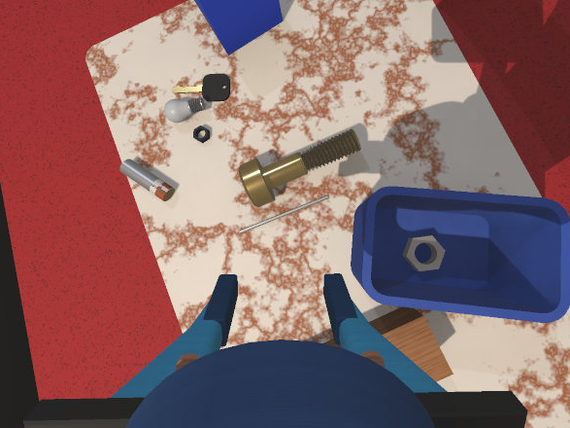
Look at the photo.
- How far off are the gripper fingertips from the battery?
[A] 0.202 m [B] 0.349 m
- [A]
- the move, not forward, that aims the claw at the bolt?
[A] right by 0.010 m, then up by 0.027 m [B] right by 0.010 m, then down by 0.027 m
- [A]
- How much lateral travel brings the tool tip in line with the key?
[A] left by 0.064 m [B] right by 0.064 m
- [A]
